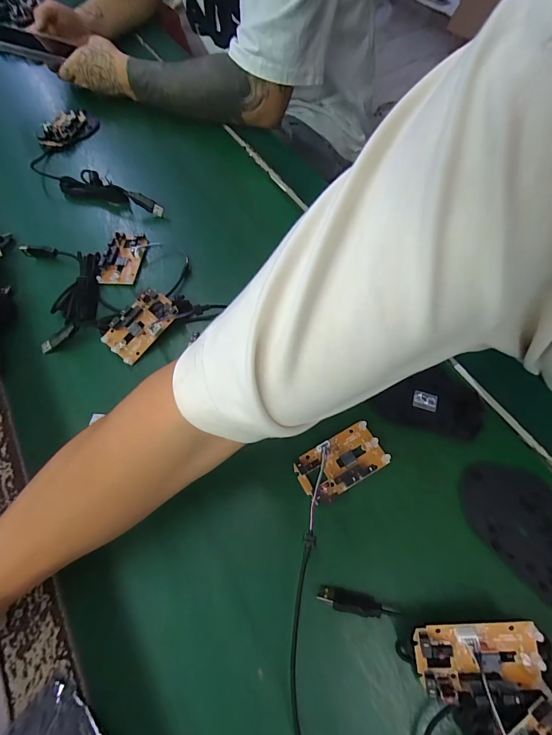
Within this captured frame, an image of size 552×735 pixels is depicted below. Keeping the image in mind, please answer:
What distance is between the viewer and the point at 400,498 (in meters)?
0.297

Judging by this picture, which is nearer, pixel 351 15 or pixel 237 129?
pixel 237 129

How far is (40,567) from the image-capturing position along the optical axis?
0.738 feet

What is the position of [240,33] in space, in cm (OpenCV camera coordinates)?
(-4.9, -45.6, 46.6)

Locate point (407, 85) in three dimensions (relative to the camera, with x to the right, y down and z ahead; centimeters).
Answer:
(78.5, -168.6, 203.9)

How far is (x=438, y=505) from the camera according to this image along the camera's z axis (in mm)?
291

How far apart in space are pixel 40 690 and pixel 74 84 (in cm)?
83.4

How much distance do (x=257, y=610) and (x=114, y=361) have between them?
0.882 feet

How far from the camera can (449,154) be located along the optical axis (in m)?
0.107

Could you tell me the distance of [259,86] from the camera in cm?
48.2

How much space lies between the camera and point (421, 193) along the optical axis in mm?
115

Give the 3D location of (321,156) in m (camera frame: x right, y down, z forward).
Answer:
(0.097, -0.450, 0.727)

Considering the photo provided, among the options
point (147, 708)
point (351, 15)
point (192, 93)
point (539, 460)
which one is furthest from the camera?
point (351, 15)

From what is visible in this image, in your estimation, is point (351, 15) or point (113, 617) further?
point (351, 15)

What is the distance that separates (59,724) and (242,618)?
0.138m

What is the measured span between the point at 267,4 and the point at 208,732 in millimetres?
741

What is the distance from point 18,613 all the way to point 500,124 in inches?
16.37

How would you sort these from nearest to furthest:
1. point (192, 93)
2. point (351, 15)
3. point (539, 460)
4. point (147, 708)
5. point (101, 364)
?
point (147, 708) < point (539, 460) < point (101, 364) < point (192, 93) < point (351, 15)

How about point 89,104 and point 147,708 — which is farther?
point 89,104

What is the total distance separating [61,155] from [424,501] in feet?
2.335

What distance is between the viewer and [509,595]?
10.30 inches

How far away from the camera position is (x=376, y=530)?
0.960 feet

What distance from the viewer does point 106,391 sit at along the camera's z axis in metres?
0.356
